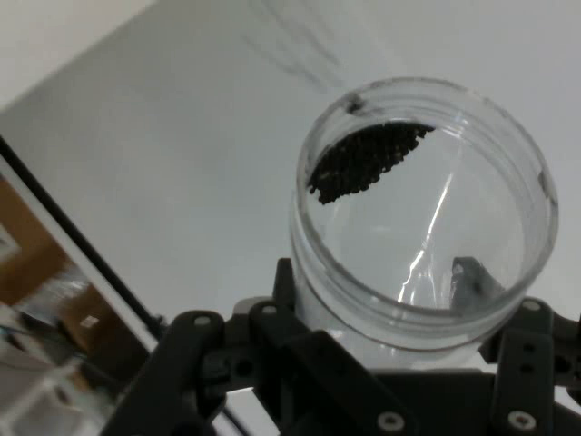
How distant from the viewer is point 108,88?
0.955m

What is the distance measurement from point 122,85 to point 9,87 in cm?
30.3

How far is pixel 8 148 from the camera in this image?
2.791ft

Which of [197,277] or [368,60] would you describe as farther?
[197,277]

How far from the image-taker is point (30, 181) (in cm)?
84.1

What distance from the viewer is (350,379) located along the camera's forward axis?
10.3 centimetres

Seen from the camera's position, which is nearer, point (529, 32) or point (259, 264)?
point (529, 32)

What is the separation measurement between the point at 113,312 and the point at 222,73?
92.9cm

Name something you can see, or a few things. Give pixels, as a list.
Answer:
- cup [422,213]

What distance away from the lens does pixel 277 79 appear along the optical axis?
36.90 inches

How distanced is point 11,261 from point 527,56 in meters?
1.045

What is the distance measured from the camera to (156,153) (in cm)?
98.4

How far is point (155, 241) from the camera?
1031mm

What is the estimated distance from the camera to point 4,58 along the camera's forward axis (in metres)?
0.596

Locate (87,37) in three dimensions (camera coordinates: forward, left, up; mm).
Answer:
(688, 252, 223)

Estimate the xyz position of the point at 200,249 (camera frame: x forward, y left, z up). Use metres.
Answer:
(1.030, 0.171, -0.060)

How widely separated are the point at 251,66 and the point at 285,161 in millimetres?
171

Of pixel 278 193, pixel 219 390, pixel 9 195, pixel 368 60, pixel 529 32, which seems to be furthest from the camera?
pixel 9 195
